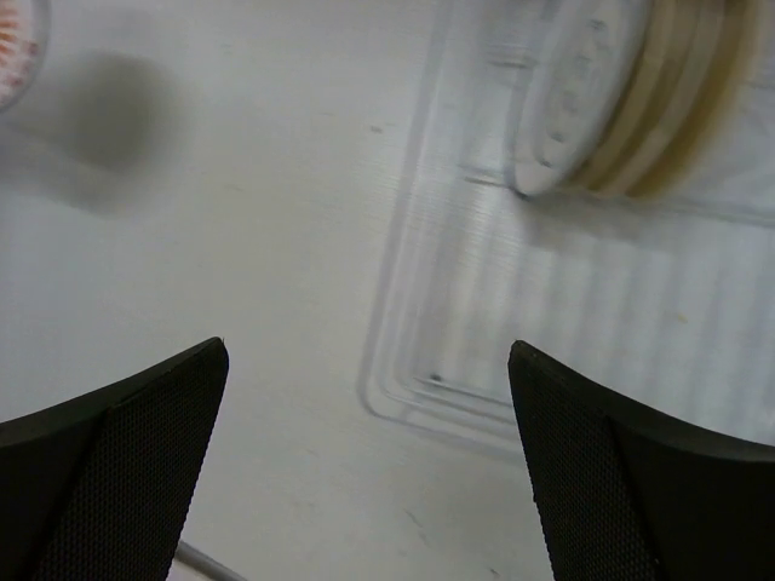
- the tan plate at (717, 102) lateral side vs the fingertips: Right.
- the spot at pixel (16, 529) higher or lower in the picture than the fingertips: Lower.
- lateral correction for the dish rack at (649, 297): Right 9 in.
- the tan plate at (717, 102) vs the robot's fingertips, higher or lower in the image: Higher.
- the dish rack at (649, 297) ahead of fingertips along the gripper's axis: 7 in.
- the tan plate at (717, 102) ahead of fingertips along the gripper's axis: 7 in.
